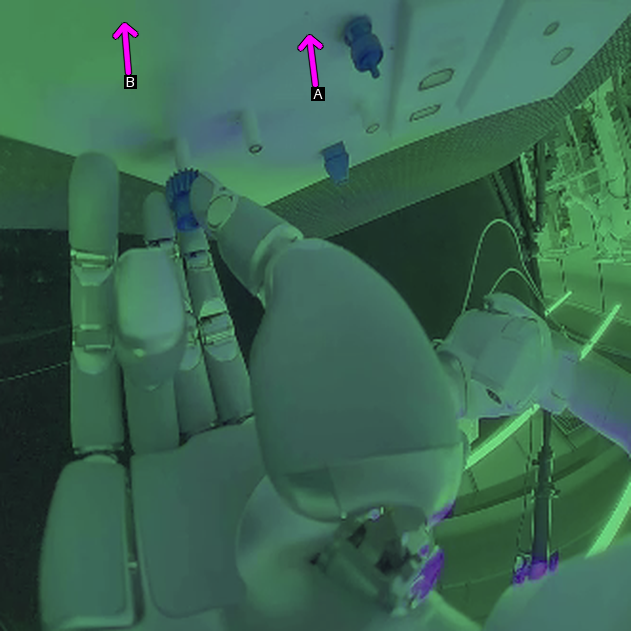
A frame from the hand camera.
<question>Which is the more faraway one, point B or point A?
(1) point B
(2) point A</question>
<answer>2</answer>
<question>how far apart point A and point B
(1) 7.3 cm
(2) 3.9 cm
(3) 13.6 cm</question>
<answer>1</answer>
